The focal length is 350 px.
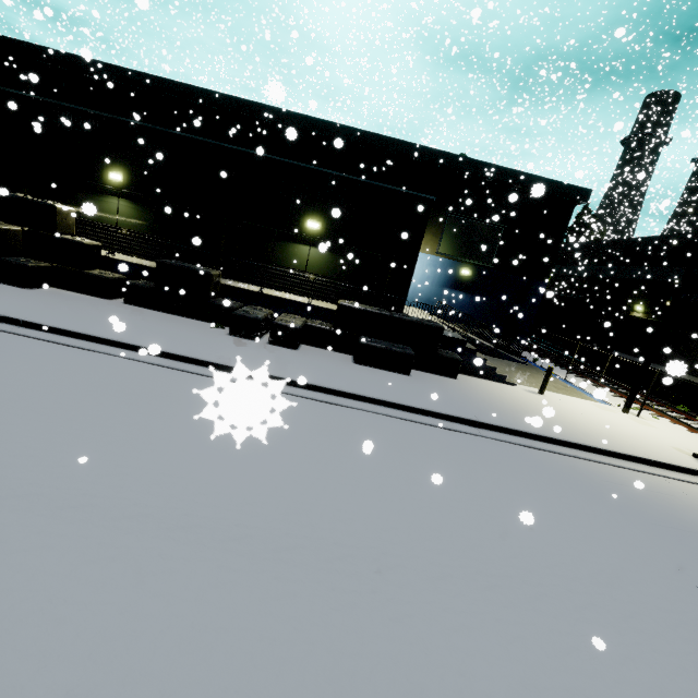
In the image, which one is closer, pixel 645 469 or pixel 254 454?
pixel 254 454

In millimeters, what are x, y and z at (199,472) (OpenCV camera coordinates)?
(-2236, 1845, 5203)

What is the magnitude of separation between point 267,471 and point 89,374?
187 inches

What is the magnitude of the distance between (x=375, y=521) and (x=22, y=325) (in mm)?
9892

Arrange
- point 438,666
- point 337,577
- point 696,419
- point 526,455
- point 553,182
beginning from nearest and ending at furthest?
point 438,666 < point 337,577 < point 526,455 < point 696,419 < point 553,182

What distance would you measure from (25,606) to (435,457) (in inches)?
251

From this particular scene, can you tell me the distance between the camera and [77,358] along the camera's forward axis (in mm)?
8008

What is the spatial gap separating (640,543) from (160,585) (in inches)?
297

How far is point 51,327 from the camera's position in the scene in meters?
8.80

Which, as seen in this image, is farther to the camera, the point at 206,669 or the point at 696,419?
the point at 696,419

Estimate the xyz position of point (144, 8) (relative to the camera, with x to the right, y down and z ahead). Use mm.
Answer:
(-1244, -2073, 2123)

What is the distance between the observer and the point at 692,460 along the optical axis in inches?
407

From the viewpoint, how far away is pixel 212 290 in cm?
1258

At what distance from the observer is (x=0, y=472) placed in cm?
437

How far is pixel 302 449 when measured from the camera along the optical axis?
647 centimetres

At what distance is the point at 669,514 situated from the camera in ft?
24.2

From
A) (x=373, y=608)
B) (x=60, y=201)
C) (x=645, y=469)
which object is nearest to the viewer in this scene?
(x=373, y=608)

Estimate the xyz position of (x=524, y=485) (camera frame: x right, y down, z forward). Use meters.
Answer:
(3.57, 2.79, 7.11)

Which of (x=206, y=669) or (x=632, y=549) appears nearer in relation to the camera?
(x=206, y=669)

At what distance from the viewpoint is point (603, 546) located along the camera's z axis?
577 centimetres

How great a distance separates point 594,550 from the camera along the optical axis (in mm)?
5629

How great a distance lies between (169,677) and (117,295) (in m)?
13.1

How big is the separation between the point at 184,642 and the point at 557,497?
22.4ft
